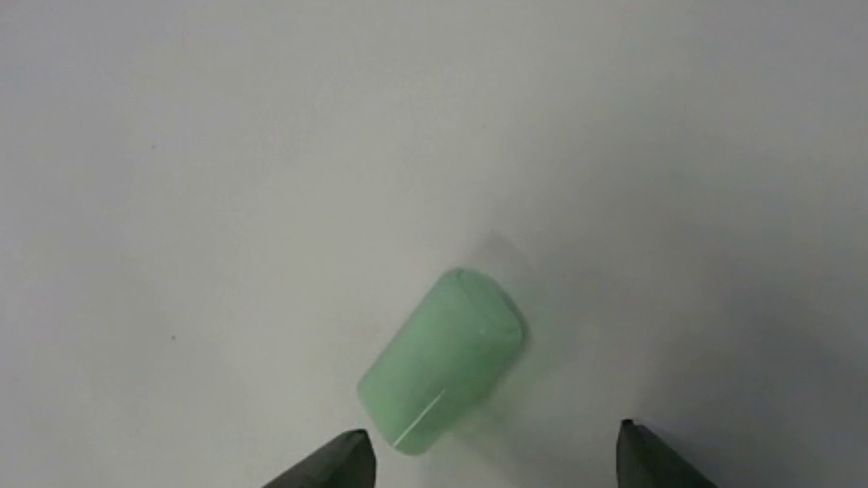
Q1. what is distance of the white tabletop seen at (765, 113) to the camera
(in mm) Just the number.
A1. 134

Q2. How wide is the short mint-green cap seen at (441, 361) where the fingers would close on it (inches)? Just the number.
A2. 1.0

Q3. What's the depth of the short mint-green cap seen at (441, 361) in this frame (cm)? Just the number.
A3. 16.7

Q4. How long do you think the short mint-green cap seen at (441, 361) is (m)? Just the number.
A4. 0.044

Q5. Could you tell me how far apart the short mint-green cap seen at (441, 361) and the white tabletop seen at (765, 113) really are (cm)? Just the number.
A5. 8.3

